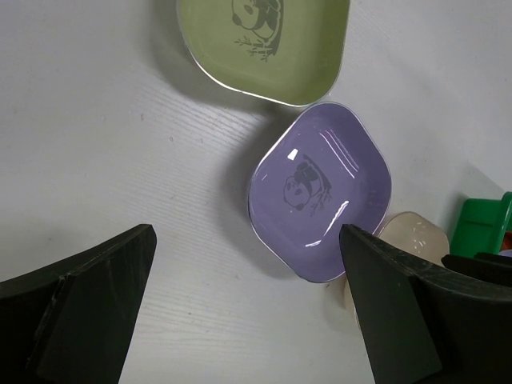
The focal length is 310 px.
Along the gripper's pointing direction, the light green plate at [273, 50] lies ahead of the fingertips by 18.9 cm.
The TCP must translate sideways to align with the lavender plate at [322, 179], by 7.1 cm right.
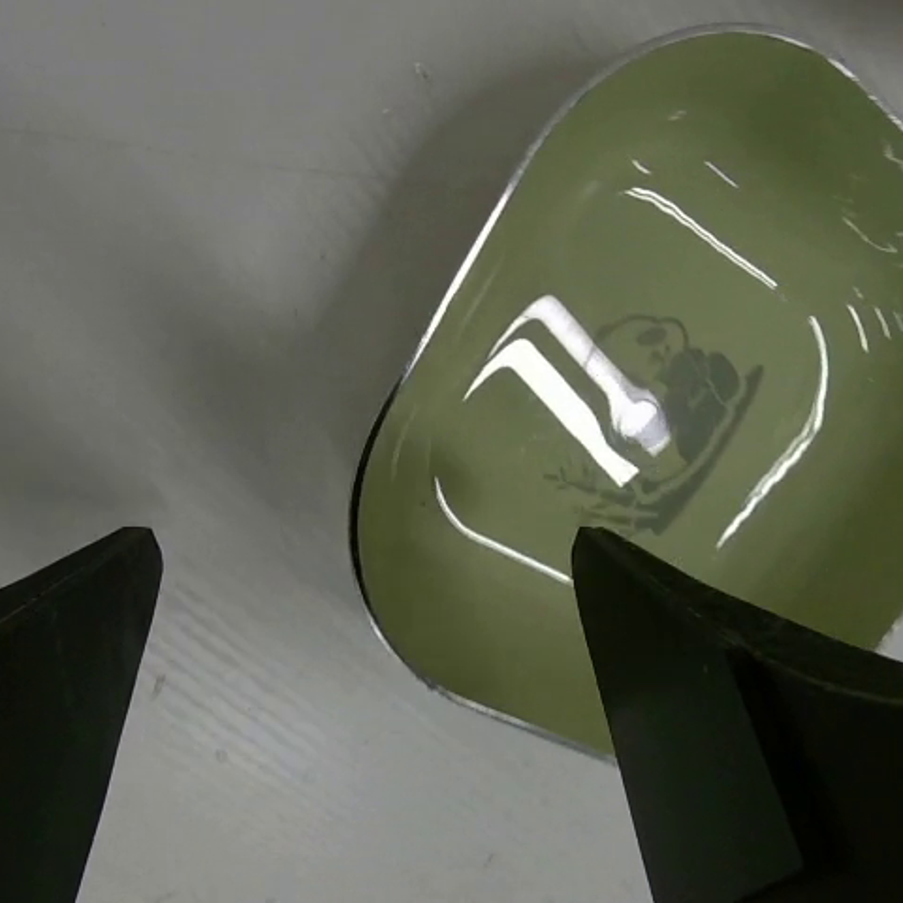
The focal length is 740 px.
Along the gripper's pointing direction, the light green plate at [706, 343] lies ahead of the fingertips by 5.1 cm.
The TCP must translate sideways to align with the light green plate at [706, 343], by 8.1 cm right.
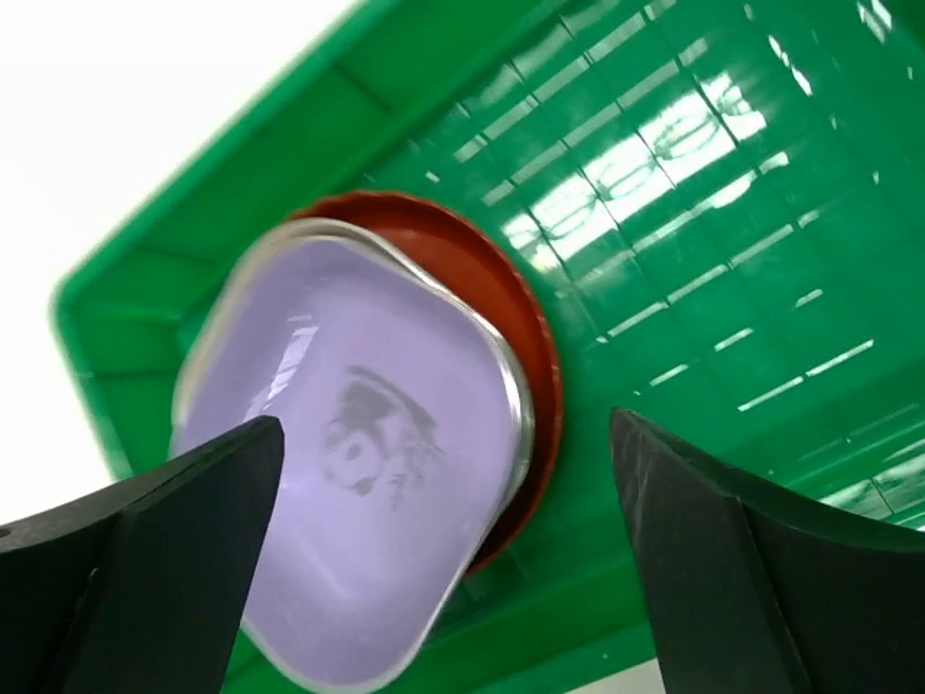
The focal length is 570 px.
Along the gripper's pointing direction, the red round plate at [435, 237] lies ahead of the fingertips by 11.6 cm.
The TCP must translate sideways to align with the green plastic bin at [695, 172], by 9.7 cm right.
